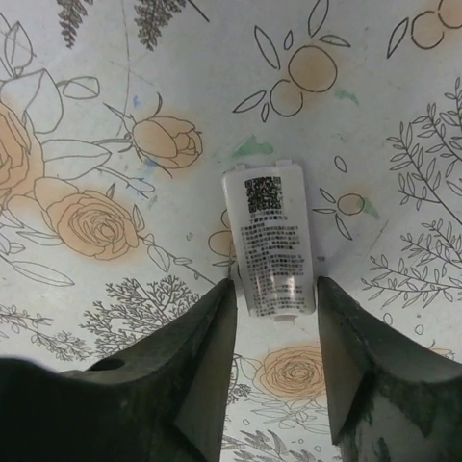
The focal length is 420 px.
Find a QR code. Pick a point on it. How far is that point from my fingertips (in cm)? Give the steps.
Where the fingertips would meet: pixel (275, 287), depth ~ 14.9 cm
QR code: pixel (264, 188), depth ~ 12.4 cm
Forward = object depth - fingertip depth = 12.4 - 14.9 = -2.5 cm
Right of the fingertips ~ -0.3 cm
Down from the fingertips ~ -3.2 cm
Total distance = sqrt(forward**2 + right**2 + down**2) = sqrt((-2.5)**2 + (-0.3)**2 + (-3.2)**2) = 4.1 cm
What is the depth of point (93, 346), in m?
0.167
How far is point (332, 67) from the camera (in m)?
0.106
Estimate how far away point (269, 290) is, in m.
0.144
